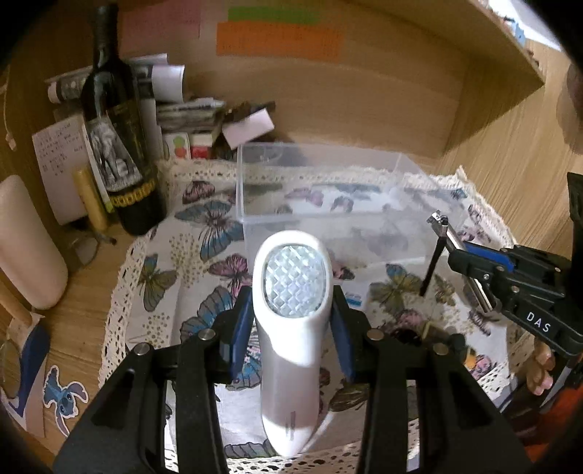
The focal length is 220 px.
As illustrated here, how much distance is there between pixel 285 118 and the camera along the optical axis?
35.8 cm

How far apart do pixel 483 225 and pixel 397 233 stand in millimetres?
310

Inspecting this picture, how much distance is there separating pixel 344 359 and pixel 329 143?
0.402 meters

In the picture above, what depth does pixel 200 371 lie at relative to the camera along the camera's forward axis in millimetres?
57

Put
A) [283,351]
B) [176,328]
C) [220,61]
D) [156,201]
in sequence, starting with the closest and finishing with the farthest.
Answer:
[283,351]
[176,328]
[156,201]
[220,61]

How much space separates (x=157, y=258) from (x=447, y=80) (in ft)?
2.004

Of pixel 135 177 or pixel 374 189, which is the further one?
pixel 374 189

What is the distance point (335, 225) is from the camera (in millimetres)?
179

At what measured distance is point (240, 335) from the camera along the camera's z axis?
0.081 meters

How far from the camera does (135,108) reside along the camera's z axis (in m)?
0.161

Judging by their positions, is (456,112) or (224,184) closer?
(224,184)

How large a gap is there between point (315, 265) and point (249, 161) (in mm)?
227

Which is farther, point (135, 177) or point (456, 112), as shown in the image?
point (456, 112)

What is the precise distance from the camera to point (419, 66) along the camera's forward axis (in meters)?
0.292

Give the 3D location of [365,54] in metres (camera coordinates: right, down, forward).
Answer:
(0.130, -0.319, 0.282)

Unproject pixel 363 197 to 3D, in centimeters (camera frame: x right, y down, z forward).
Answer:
(11.3, -6.0, 33.7)

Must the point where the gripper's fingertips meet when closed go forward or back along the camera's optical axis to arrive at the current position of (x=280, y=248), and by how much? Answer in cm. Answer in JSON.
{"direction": "back", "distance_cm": 2.1}

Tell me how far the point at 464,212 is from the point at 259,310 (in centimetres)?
25.2

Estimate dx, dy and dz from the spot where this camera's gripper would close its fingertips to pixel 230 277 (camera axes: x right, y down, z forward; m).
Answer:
(-0.057, 0.005, 0.074)

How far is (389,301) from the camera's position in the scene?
203mm

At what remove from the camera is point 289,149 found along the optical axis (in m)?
0.285

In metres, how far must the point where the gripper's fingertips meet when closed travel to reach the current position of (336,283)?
0.094

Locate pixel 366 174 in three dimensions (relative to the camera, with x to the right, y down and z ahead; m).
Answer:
(0.132, -0.108, 0.370)

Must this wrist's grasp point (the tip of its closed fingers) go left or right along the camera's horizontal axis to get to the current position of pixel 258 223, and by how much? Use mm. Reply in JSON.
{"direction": "left", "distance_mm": 24}

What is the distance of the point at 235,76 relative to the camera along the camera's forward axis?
28.9 cm

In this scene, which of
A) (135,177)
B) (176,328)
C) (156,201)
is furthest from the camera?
(156,201)

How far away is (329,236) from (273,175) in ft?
0.551
